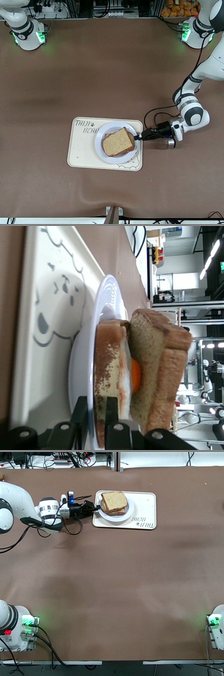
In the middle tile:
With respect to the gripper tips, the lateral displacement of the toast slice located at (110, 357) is 0.4 inches to the right.
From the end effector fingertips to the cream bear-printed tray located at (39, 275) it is 4.5 inches.
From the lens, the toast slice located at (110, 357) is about 6.7 inches away.
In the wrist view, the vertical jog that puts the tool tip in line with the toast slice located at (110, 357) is 1.7 inches up.
